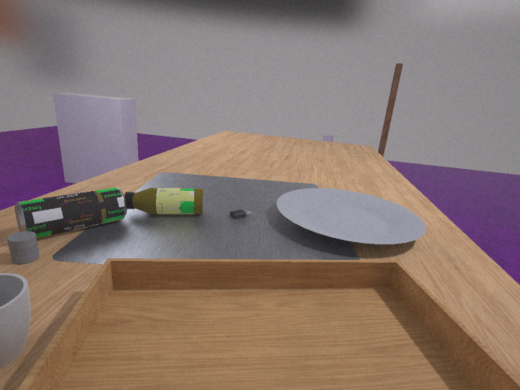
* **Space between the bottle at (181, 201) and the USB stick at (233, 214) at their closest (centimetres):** 4.8
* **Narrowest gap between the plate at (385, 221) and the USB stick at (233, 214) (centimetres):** 4.8
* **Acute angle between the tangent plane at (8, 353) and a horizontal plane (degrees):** 73
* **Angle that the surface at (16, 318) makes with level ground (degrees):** 87
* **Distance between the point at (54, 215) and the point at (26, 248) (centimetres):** 6.3
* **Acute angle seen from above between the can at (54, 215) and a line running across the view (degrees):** 44
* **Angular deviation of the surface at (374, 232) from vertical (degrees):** 90
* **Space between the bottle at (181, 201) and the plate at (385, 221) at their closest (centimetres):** 13.1
